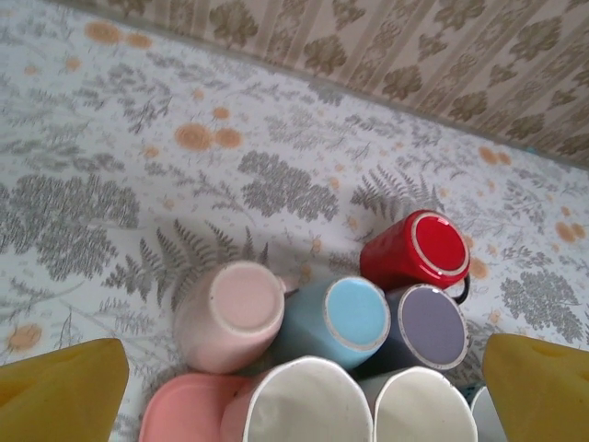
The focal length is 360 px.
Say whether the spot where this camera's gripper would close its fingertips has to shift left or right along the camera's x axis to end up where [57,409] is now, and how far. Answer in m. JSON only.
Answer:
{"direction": "left", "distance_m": 0.049}

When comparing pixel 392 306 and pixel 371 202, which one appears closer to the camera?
pixel 392 306

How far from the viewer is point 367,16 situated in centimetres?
49.5

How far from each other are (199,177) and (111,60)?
0.610 ft

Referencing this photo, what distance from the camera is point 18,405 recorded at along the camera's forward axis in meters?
0.06

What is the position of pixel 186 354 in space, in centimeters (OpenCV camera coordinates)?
(-9.1, 10.9, 29.2)

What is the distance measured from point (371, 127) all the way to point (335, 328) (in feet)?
1.21

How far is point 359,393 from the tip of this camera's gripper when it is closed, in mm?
156

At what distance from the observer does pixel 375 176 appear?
496mm

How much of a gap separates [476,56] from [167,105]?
463 mm

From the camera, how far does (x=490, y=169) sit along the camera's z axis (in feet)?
1.99

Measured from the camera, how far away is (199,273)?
1.129 ft

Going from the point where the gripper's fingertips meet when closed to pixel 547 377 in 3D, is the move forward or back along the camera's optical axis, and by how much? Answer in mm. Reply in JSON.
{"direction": "back", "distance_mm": 23}

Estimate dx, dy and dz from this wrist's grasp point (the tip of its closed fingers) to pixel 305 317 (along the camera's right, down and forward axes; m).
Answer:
(0.004, 0.038, 0.179)

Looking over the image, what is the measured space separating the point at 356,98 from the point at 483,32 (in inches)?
7.93

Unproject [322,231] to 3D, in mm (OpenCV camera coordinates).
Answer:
(29, 12, 419)

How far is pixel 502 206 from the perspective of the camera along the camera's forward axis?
22.45 inches

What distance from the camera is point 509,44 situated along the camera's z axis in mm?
532

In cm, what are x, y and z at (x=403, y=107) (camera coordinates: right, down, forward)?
(18.3, -19.7, 61.6)

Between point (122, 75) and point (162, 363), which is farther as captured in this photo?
point (122, 75)

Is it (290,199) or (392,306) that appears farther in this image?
(290,199)

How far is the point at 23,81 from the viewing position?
369mm

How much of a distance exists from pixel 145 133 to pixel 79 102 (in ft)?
0.25

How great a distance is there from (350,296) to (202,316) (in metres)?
0.11

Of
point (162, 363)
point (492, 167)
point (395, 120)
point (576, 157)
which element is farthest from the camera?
point (576, 157)

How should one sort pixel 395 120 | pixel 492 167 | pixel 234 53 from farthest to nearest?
pixel 492 167 > pixel 395 120 > pixel 234 53

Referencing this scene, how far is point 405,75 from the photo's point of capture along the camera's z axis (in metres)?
0.58
